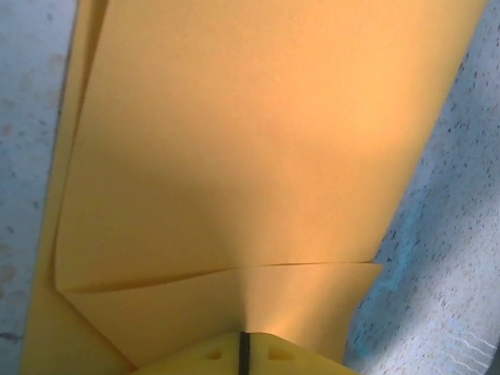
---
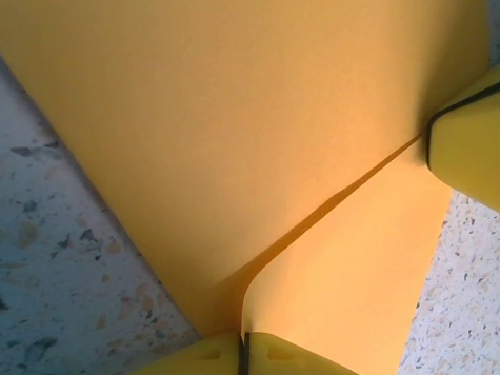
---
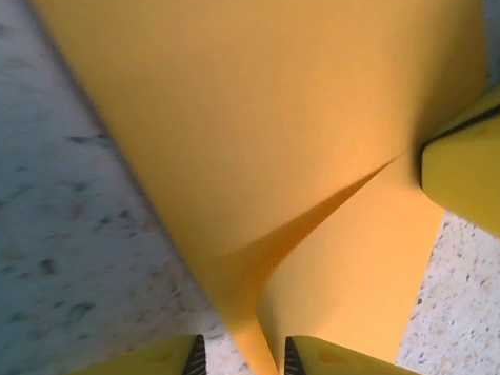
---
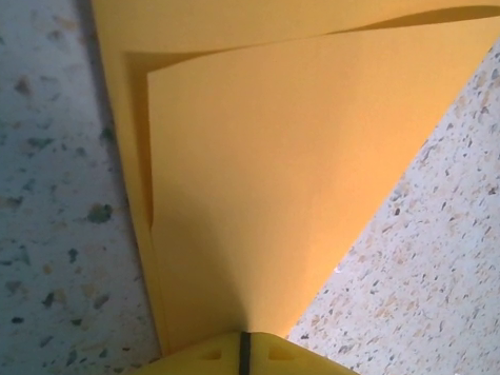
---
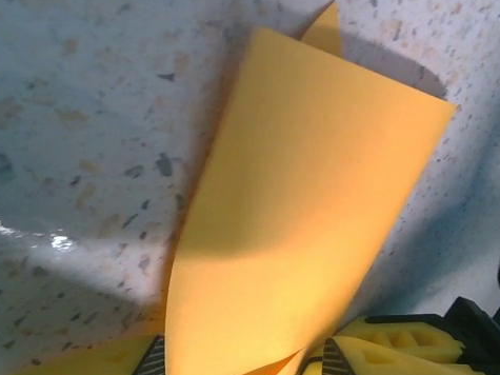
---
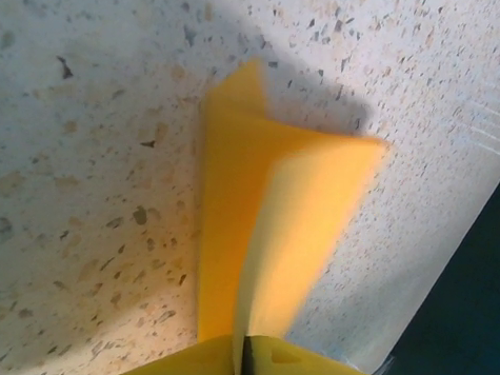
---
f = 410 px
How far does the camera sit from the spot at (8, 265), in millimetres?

The depth is 66 mm.

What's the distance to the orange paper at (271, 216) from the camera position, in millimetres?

That's 120 mm.

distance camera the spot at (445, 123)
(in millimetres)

Roughly 217 mm.

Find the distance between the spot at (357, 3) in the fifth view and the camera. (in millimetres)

Looks like 90 mm.

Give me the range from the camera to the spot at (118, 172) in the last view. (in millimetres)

Depth: 75 mm.

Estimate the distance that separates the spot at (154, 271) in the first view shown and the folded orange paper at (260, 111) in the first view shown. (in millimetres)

Just about 34 mm.

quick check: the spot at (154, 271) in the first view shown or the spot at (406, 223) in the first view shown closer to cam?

Going with the spot at (154, 271) in the first view shown.

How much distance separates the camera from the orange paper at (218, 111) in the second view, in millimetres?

77 mm or so.

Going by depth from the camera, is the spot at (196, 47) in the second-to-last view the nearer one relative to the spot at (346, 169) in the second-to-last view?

Yes

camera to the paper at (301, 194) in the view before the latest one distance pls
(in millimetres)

Looks like 101 mm.

